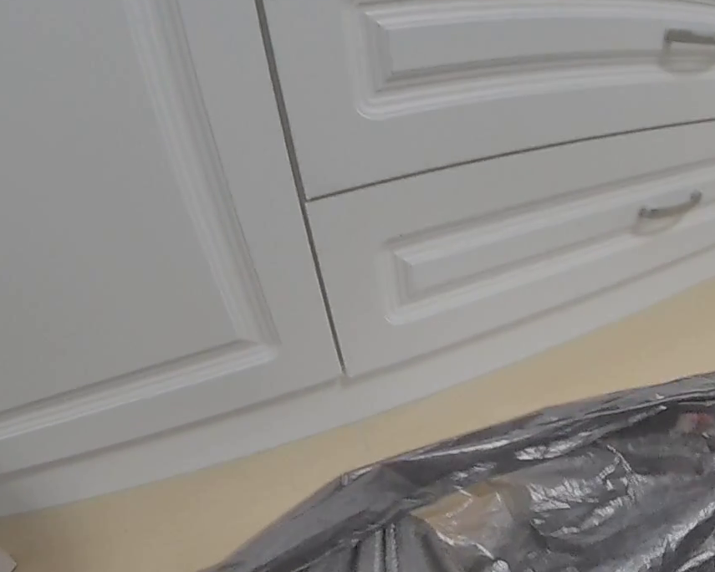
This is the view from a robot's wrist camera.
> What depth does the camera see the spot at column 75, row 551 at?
36.2 centimetres
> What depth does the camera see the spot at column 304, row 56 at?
25.6 centimetres
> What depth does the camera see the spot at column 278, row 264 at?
32.9 centimetres
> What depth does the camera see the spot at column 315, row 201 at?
31.1 centimetres
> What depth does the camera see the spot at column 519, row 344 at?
47.3 centimetres
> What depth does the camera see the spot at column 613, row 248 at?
43.0 centimetres
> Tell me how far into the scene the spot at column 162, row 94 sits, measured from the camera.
24.4 centimetres
